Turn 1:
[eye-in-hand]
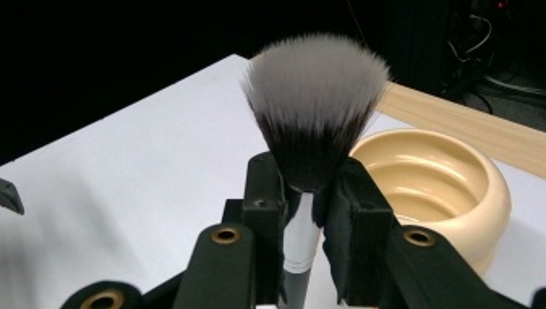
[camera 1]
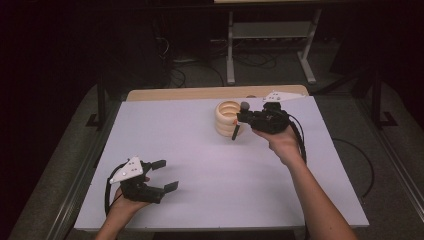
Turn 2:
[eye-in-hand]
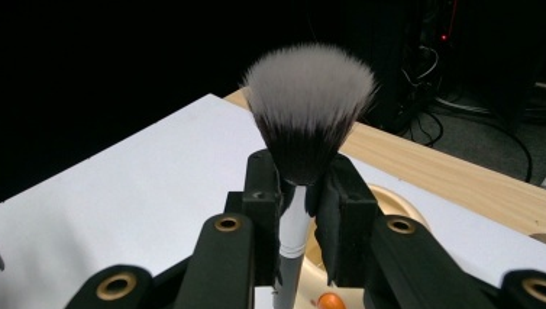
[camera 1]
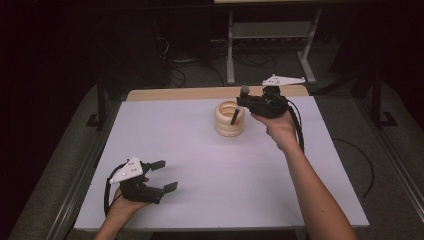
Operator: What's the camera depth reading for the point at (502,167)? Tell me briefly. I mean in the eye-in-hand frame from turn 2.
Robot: The point at (502,167) sits about 124.0 centimeters away.
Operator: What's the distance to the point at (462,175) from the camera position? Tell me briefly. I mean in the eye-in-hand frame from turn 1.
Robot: The point at (462,175) sits about 23.2 centimeters away.
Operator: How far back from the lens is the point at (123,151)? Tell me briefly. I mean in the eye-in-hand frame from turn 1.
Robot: About 44.9 centimeters.
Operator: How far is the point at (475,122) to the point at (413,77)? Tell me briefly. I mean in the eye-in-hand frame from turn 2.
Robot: Best guess: 36.4 centimeters.
